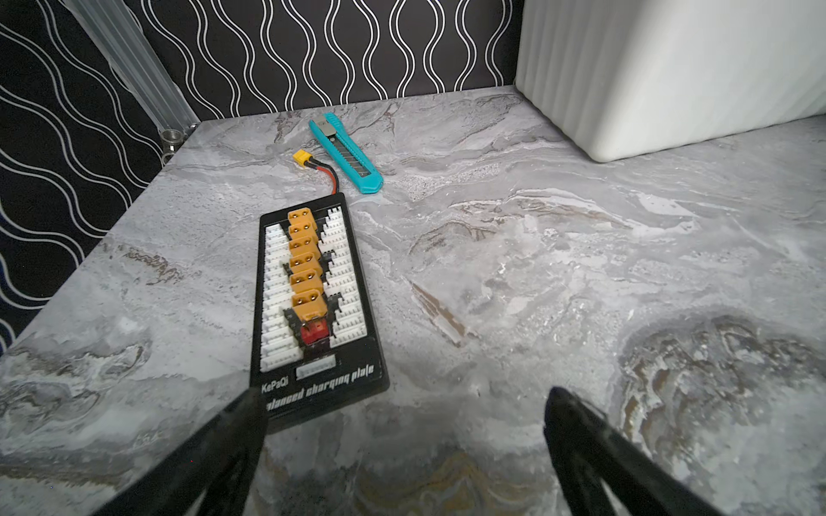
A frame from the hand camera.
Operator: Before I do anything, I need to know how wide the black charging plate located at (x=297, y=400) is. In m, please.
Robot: 0.068 meters
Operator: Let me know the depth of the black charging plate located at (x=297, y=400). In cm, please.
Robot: 13.9 centimeters
